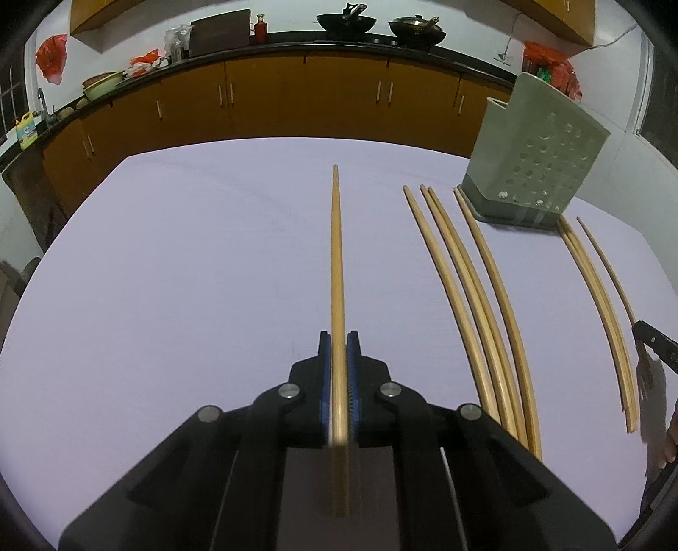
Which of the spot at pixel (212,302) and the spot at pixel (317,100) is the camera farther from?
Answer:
the spot at pixel (317,100)
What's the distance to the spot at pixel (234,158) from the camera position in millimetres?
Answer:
about 255 mm
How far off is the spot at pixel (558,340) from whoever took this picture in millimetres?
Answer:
about 137 mm
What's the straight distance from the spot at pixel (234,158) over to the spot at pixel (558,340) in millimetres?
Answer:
about 354 mm
